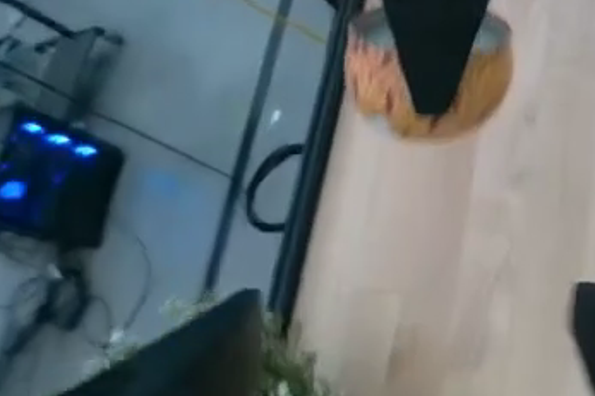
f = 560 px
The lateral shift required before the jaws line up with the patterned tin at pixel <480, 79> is three centimetres to the right.
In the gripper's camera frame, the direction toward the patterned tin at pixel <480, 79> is up.
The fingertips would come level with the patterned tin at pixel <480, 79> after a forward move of ten centimetres.
